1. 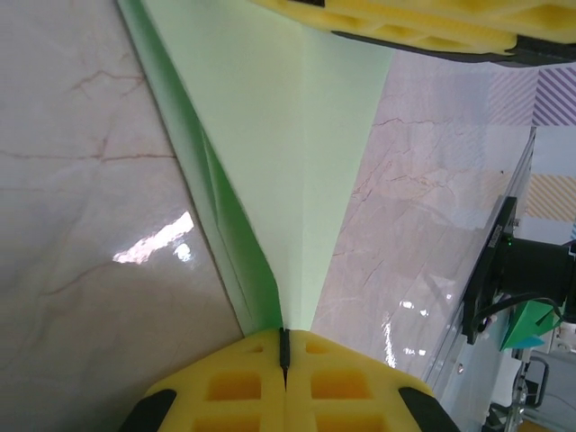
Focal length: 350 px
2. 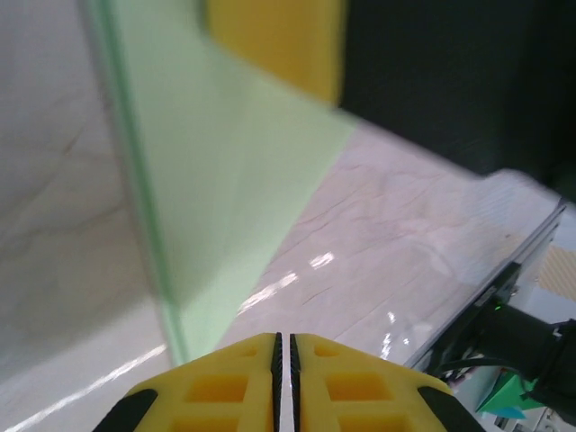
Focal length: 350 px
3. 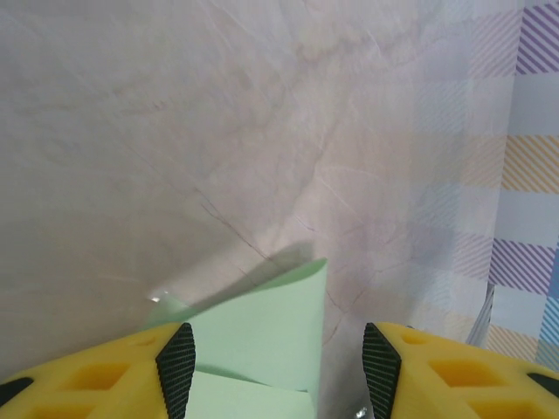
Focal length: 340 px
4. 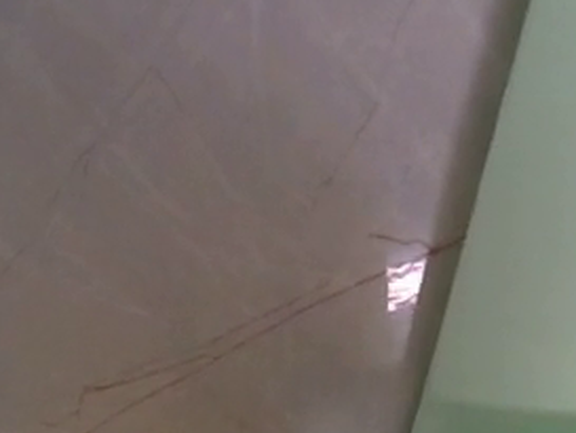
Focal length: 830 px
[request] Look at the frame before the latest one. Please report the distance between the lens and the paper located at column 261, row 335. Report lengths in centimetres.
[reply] The paper located at column 261, row 335 sits about 12.4 cm away.
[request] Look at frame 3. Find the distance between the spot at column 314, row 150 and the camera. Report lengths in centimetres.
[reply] I'd say 13.4 cm.
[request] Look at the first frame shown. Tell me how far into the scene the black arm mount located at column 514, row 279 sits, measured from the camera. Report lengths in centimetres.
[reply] About 35.5 cm from the camera.
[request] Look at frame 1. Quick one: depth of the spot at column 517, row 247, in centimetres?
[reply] It's 36.2 cm away.
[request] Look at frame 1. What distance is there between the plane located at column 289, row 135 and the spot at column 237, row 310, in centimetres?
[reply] About 4.4 cm.
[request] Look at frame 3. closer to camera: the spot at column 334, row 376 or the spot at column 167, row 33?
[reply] It's the spot at column 167, row 33.
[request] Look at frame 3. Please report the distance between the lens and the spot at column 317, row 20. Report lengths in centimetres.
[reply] About 12.3 cm.
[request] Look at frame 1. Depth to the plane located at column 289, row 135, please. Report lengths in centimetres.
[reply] Roughly 8.7 cm from the viewpoint.
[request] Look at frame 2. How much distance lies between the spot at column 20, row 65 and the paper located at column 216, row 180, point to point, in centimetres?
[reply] It's about 5.1 cm.
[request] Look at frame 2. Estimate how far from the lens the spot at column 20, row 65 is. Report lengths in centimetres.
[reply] I'd say 6.4 cm.
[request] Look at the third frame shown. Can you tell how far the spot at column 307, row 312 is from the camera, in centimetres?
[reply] It's about 14.2 cm away.
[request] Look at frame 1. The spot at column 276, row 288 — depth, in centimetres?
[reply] Around 9.3 cm.
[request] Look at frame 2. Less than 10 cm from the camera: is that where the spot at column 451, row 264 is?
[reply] No
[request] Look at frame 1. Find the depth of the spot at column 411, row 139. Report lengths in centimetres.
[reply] It's about 15.4 cm away.
